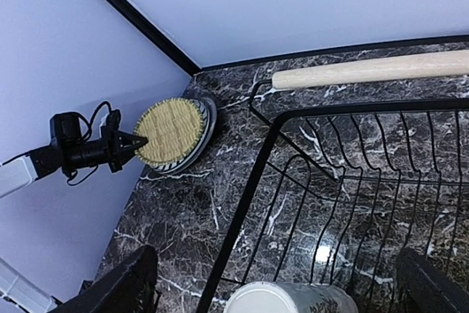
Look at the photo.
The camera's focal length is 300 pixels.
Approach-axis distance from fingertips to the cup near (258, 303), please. 62 mm
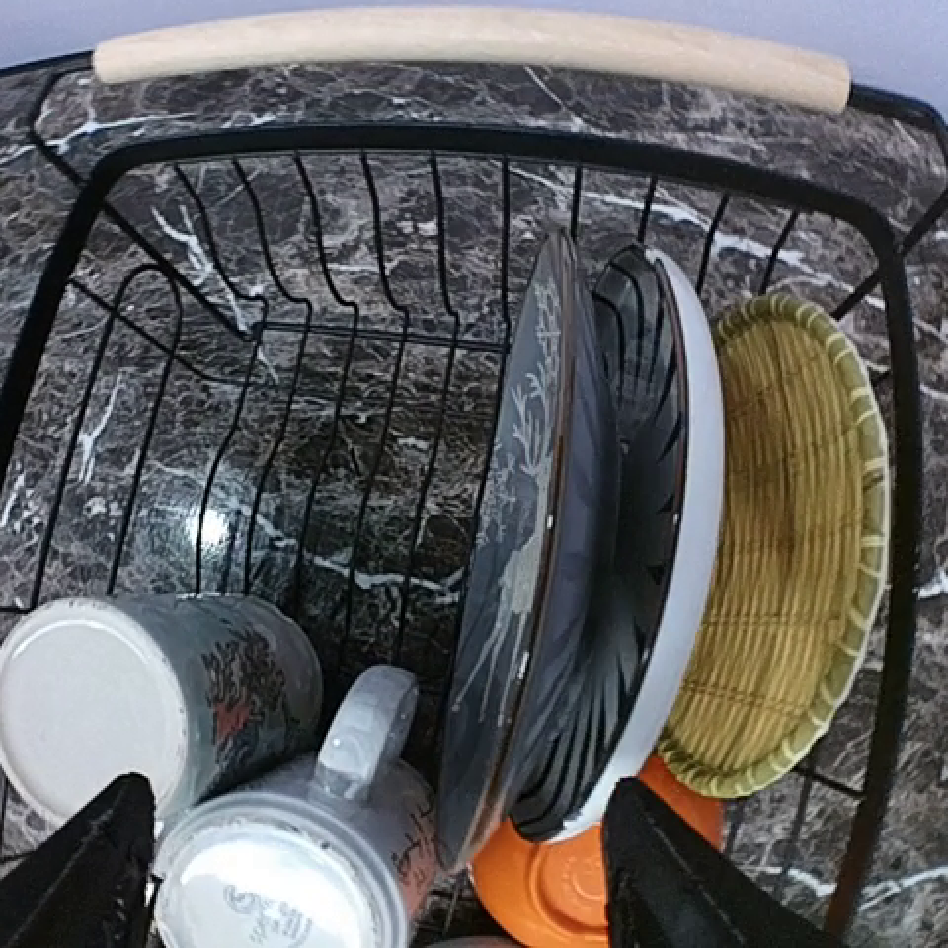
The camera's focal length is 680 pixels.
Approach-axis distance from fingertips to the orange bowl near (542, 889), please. 67 mm
